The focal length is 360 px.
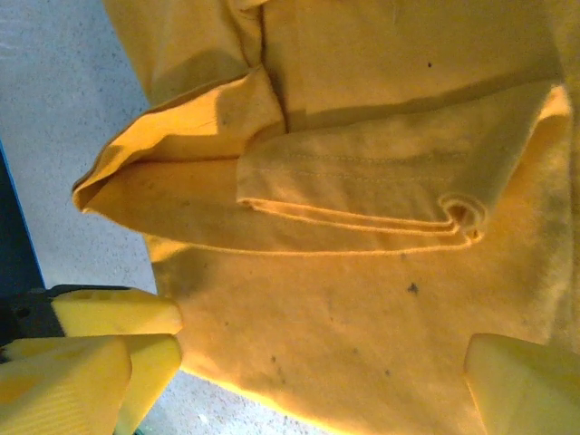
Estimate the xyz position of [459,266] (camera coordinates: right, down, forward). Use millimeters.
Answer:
(59, 16, 124)

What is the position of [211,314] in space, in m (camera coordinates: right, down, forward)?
(-0.047, 0.055, 0.208)

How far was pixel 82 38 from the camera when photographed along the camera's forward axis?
0.272m

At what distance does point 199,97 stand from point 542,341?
15.3cm

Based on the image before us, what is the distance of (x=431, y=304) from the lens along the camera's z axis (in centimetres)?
13.2

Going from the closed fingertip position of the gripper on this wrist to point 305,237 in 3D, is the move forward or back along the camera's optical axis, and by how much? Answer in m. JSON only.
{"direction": "forward", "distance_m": 0.052}

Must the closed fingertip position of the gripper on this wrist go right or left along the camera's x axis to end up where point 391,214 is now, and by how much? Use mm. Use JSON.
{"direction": "right", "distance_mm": 32}

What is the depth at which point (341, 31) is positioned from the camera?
0.132 metres

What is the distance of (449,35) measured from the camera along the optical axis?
0.361ft

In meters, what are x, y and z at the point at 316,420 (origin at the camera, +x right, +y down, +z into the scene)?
(0.012, 0.093, 0.164)

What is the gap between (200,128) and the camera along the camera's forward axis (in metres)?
0.165

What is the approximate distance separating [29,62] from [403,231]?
0.423 metres

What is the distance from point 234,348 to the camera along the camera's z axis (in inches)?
7.79

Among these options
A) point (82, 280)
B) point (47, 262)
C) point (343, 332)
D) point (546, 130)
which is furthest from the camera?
point (47, 262)

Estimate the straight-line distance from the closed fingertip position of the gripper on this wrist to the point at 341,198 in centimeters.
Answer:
6.1

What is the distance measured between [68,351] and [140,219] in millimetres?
111

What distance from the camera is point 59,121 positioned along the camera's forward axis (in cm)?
35.1

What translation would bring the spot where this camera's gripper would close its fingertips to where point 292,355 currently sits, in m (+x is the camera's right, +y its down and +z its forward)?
(-0.001, 0.031, 0.080)

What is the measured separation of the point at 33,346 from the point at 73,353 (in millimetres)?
73

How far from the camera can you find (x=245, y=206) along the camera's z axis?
16.2cm

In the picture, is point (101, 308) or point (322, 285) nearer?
point (322, 285)

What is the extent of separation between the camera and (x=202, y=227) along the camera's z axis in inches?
6.74

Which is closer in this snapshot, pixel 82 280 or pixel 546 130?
pixel 546 130

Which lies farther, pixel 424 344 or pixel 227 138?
pixel 227 138

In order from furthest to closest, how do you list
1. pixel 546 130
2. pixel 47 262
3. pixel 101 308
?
pixel 47 262 > pixel 101 308 > pixel 546 130

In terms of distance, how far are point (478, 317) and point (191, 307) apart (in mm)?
160

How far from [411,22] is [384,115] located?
0.031 metres
